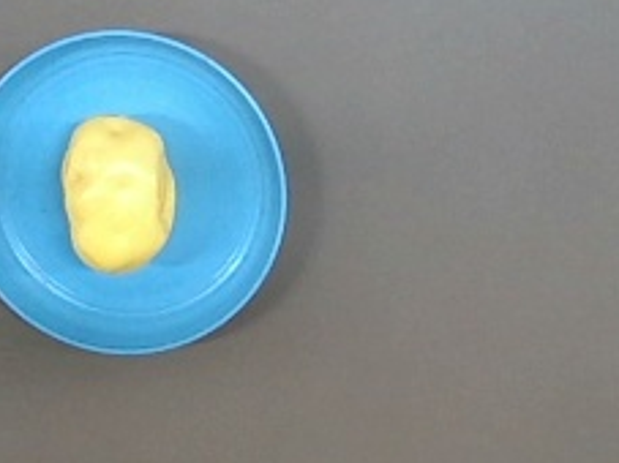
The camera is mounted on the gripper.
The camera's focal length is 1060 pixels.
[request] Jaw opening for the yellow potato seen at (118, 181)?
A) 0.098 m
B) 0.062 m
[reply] B
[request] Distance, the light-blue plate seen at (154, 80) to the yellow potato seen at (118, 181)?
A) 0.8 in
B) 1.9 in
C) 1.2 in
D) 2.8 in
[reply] D
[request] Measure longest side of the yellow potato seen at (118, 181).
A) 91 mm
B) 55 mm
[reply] A
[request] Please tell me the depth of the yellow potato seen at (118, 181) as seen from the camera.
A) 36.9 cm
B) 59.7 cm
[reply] B
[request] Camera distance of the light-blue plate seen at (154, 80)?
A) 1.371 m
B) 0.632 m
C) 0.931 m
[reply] B
